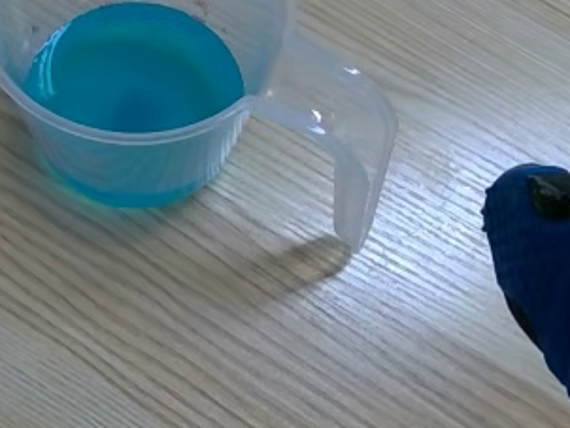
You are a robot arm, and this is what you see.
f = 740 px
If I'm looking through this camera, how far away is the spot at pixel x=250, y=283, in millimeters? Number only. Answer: 281
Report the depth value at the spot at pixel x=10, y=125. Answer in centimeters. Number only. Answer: 28.2
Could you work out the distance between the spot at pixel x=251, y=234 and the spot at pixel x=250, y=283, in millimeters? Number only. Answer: 19
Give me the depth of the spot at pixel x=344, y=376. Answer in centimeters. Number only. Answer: 27.6
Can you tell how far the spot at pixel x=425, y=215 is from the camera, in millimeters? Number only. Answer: 304
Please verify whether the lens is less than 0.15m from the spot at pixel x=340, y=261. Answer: No.
